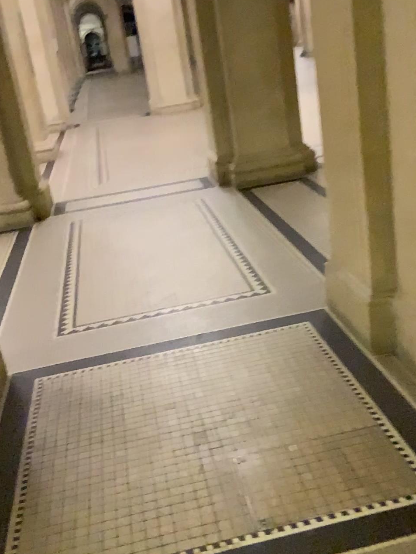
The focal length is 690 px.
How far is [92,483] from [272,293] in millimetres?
1766

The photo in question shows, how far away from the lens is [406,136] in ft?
8.20

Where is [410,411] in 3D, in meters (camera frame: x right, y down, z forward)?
(0.75, 0.50, 2.54)

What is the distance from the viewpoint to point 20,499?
7.95 feet

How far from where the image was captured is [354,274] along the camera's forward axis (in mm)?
3189

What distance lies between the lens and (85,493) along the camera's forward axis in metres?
2.39

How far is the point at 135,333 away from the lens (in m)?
3.66

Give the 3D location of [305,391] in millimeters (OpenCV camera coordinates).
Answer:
(398, 471, 2828)

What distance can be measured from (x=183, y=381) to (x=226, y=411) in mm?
355

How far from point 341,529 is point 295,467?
351mm

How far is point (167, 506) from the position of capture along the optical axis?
7.41 feet

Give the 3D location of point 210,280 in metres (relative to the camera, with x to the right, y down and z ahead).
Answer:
(0.01, 0.02, 4.24)

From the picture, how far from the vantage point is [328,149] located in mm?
3022

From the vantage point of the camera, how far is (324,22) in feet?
9.20

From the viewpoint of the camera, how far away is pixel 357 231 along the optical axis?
3.10 metres
